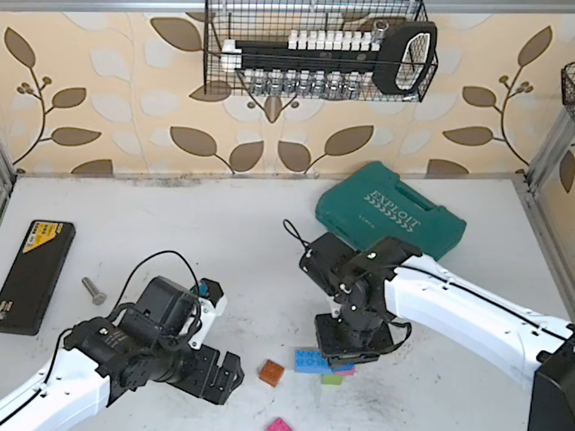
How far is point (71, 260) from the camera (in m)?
1.126
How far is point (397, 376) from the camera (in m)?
0.939
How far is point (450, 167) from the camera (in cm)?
125.0
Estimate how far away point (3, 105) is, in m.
1.129
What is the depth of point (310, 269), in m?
0.735
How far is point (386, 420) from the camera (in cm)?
89.2
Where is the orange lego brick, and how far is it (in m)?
(270, 371), 0.930 m
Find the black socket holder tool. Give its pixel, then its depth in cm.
(400, 57), 84.9 cm
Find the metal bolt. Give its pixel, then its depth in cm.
(99, 298), 102.7 cm
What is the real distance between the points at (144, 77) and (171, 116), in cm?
10.5
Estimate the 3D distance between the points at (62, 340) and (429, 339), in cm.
66.9
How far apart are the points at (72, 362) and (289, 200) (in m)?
0.723
